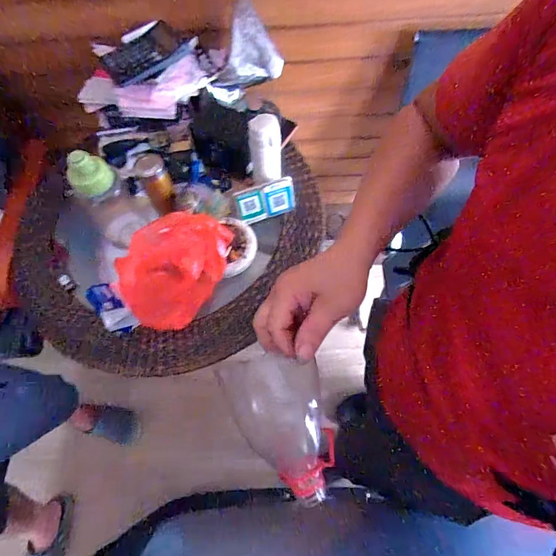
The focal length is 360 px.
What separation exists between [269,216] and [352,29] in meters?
0.588

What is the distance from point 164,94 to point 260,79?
9.96 inches

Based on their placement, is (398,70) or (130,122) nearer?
(130,122)

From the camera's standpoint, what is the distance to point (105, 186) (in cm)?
67.7

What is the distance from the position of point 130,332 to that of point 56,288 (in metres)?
0.237

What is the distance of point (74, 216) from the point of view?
0.774m

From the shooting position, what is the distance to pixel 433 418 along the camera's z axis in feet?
1.842

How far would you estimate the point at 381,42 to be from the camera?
1.044 meters

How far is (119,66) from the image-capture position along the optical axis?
805 millimetres

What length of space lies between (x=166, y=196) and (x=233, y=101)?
41.8cm

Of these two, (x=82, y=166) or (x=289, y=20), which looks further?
(x=289, y=20)

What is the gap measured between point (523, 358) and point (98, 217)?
32.81 inches

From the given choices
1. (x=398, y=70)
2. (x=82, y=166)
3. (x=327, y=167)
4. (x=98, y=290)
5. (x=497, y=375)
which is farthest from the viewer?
(x=327, y=167)

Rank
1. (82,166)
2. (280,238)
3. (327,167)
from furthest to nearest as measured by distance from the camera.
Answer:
(327,167) > (280,238) > (82,166)

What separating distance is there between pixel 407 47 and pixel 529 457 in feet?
3.653

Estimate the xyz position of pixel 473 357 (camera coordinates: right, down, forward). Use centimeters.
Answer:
(28.0, 11.3, 54.2)

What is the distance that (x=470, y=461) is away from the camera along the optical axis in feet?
1.741

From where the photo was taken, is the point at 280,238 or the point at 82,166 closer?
the point at 82,166

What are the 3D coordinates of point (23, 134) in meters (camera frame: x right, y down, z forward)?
(-0.725, -0.408, 0.952)

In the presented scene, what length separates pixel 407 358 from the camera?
580mm

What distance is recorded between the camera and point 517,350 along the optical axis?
1.678 feet

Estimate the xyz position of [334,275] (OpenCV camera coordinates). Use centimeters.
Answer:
(5.1, -0.3, 34.2)

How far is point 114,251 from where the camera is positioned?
83.5 cm
